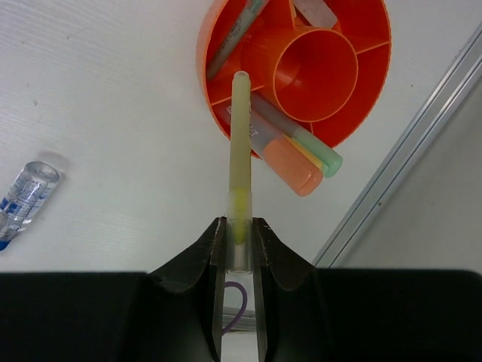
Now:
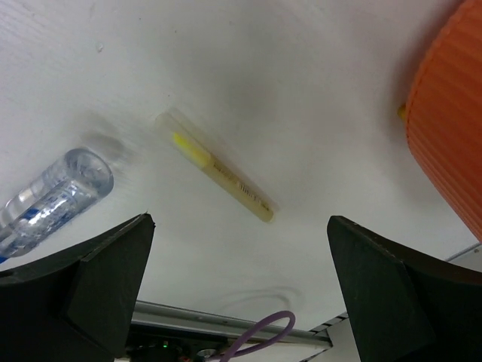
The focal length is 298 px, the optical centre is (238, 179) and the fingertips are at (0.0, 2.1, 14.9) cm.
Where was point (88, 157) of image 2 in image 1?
[42, 166]
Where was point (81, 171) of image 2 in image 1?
[39, 173]
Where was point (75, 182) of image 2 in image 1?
[36, 179]
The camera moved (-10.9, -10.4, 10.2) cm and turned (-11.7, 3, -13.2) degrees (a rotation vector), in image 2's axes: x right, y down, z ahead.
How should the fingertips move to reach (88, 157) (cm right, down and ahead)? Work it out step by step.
Match in image 1: (42, 166)
Lens distortion: small
With the camera's turn undone = (42, 166) rotated by (11.7, -3, 13.2) degrees = (25, 51)
Parallax in y = 51 − 157 = -106 px
Pixels from centre = 51 − 179 = -128 px
Depth = (focal length × move down − pixels from centre × move ahead) / parallax = (298 × (-10.4) − (-128) × 10.2) / (-106) = (-3099.2 − (-1305.6)) / (-106) = -1793.6 / (-106) = 16.9 cm
Right of the camera = (x − centre x) × depth / focal length = (88 − 238) × 16.9 / 298 = -8.5 cm
Down from the camera = (y − centre y) × depth / focal length = (157 − 179) × 16.9 / 298 = -1.2 cm
Offset = (right, down, depth) − fingertips = (-8.5, -1.2, 16.9) − (0.0, 2.1, 14.9) = (-8.5, -3.3, 2.0) cm
Would closing now pinch that exact spot? no
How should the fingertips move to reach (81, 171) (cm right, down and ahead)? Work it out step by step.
Match in image 1: (39, 173)
Lens distortion: small
With the camera's turn undone = (39, 173) rotated by (11.7, -3, 13.2) degrees = (21, 58)
Parallax in y = 58 − 171 = -113 px
Pixels from centre = 58 − 179 = -121 px
Depth = (focal length × move down − pixels from centre × move ahead) / parallax = (298 × (-10.4) − (-121) × 10.2) / (-113) = (-3099.2 − (-1234.2)) / (-113) = -1865 / (-113) = 16.5 cm
Right of the camera = (x − centre x) × depth / focal length = (81 − 238) × 16.5 / 298 = -8.7 cm
Down from the camera = (y − centre y) × depth / focal length = (171 − 179) × 16.5 / 298 = -0.4 cm
Offset = (right, down, depth) − fingertips = (-8.7, -0.4, 16.5) − (0.0, 2.1, 14.9) = (-8.7, -2.5, 1.6) cm
Would closing now pinch that exact spot? no
